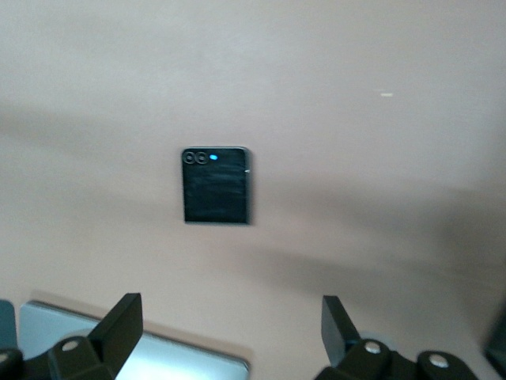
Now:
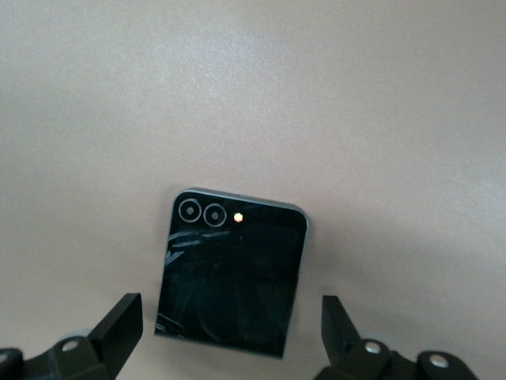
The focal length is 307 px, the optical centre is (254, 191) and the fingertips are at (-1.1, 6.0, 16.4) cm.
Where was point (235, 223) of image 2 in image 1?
[212, 160]
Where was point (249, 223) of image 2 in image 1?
[219, 159]
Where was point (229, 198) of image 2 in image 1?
[207, 148]
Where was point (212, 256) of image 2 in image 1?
[204, 179]
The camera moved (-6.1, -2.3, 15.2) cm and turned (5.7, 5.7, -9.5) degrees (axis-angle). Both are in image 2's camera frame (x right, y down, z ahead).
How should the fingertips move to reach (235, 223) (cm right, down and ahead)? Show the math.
In image 1: (212, 160)
Lens distortion: small
Without the rotation = (212, 160) rotated by (-5.7, -5.7, 9.5) degrees = (184, 181)
Shift in x = 184 − 235 = -51 px
Pixels from centre = 184 − 254 = -70 px
Depth = (focal length × move right − pixels from centre × move ahead) / shift = (307 × (-6.1) − (-70) × 15.2) / (-51) = (-1872.7 − (-1064)) / (-51) = -808.7 / (-51) = 15.9 cm
Right of the camera = (x − centre x) × depth / focal length = (235 − 254) × 15.9 / 307 = -1.0 cm
Down from the camera = (y − centre y) × depth / focal length = (223 − 191) × 15.9 / 307 = 1.7 cm
From the fingertips = (right, down, depth) − fingertips = (-1.0, 1.7, 15.9) − (-1.1, 6.0, 16.4) = (0.1, -4.3, -0.5) cm
Between the fingers? no
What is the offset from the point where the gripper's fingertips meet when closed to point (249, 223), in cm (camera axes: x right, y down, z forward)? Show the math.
In image 1: (219, 159)
Lens distortion: small
Without the rotation = (219, 159) rotated by (-5.7, -5.7, 9.5) degrees = (191, 181)
Shift in x = 191 − 249 = -58 px
Pixels from centre = 191 − 254 = -63 px
Depth = (focal length × move right − pixels from centre × move ahead) / shift = (307 × (-6.1) − (-63) × 15.2) / (-58) = (-1872.7 − (-957.6)) / (-58) = -915.1 / (-58) = 15.8 cm
Right of the camera = (x − centre x) × depth / focal length = (249 − 254) × 15.8 / 307 = -0.3 cm
Down from the camera = (y − centre y) × depth / focal length = (223 − 191) × 15.8 / 307 = 1.6 cm
From the fingertips = (right, down, depth) − fingertips = (-0.3, 1.6, 15.8) − (-1.1, 6.0, 16.4) = (0.8, -4.4, -0.6) cm
Between the fingers? no
